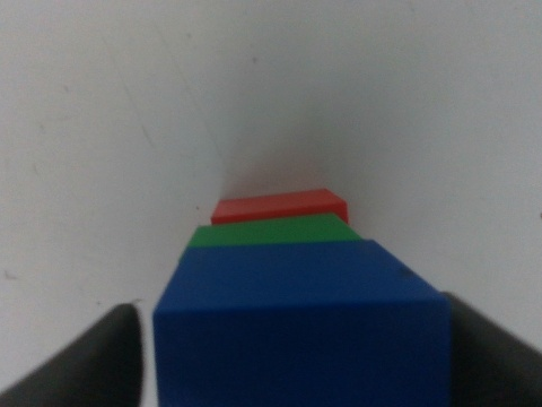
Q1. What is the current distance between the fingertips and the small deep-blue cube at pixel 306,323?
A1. The gap is 23 millimetres.

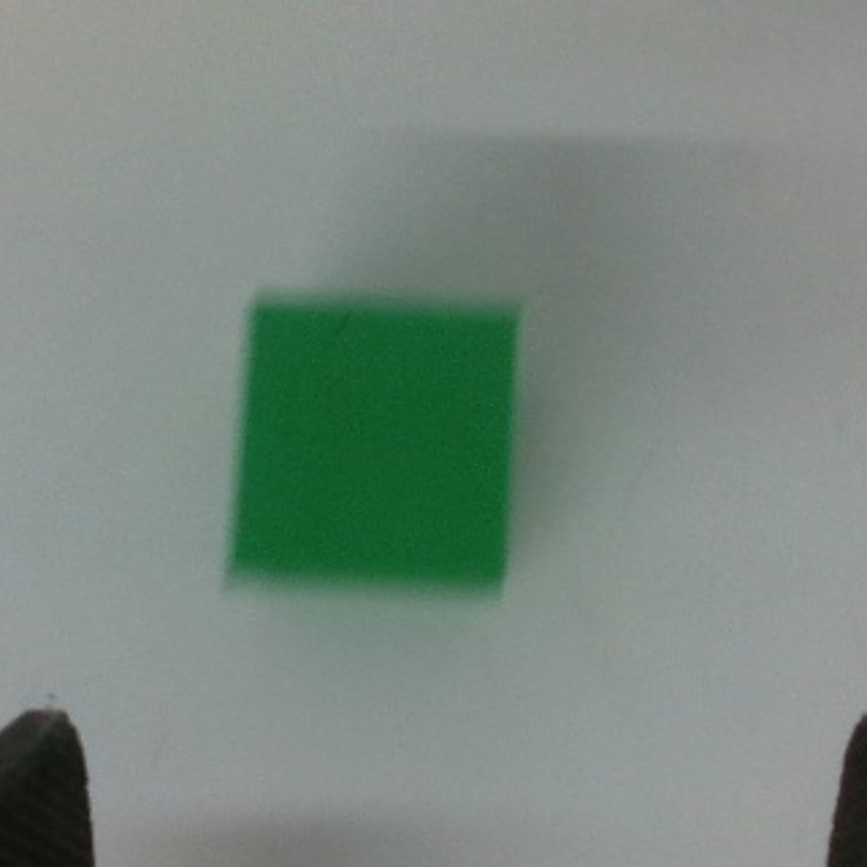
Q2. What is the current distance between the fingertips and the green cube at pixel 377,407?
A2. The gap is 103 millimetres.

